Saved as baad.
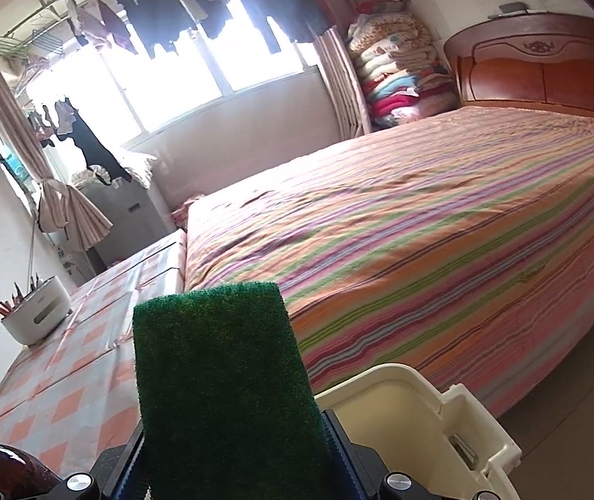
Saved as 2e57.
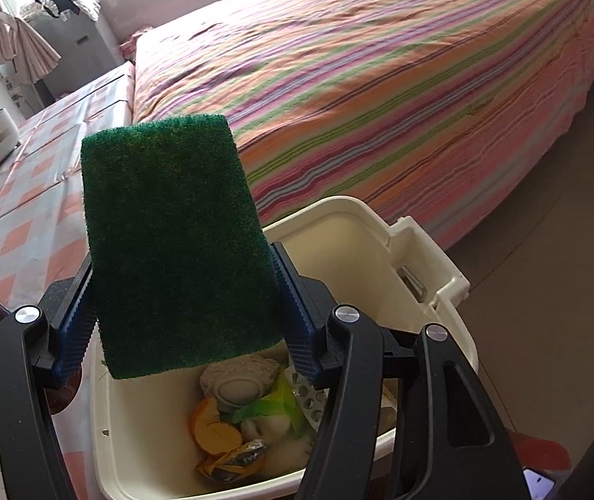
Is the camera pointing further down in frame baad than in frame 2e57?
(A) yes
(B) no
(B) no
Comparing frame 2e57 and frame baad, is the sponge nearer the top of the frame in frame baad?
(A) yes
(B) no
(B) no
